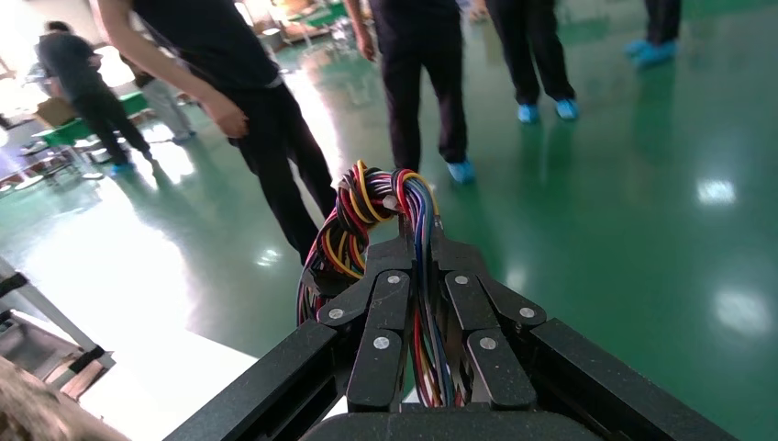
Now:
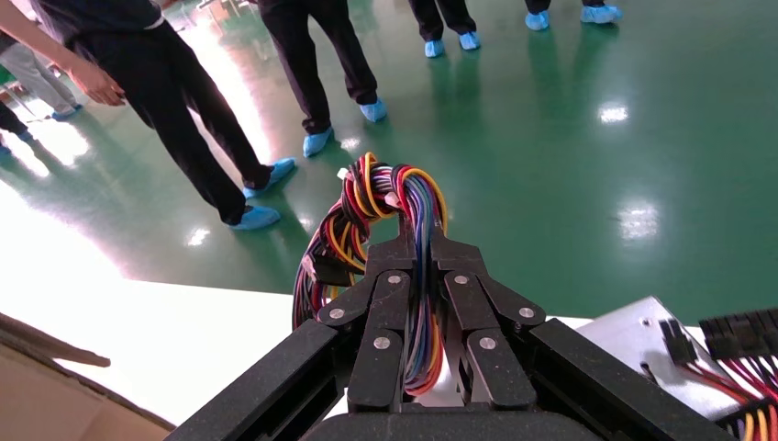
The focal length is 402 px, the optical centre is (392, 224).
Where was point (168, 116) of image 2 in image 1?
[271, 164]
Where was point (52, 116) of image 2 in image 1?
[172, 139]
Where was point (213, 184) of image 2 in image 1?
[300, 229]
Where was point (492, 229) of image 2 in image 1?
[580, 318]
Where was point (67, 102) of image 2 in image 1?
[185, 129]
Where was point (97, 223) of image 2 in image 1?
[190, 245]
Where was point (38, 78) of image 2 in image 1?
[167, 107]
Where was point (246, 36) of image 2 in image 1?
[342, 81]
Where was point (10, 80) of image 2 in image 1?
[145, 107]
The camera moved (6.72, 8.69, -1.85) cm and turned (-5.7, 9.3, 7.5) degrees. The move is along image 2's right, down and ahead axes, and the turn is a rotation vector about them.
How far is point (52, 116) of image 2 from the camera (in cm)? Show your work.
Same point in image 1: (172, 139)
Lens distortion: small
With the camera's turn undone = (172, 139) rotated by (5.7, -9.3, -7.5) degrees = (57, 122)
Disparity in y = 122 - 116 = 6 px, too small to triangulate
Estimated depth ≈ 430.4 cm
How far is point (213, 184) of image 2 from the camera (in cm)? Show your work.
Same point in image 1: (300, 229)
Lens distortion: small
With the camera's turn undone = (300, 229) rotated by (5.7, -9.3, -7.5) degrees = (227, 205)
Disparity in y = 205 - 184 = 21 px
Pixels from centre = 205 - 224 = -19 px
Depth = (focal length · move down - pixels from centre · move ahead) / disparity = (402 · 8.69 - (-19) · (-1.85)) / 21 = (3493.38 - 35.15) / 21 = 3458.23 / 21 = 164.7 cm
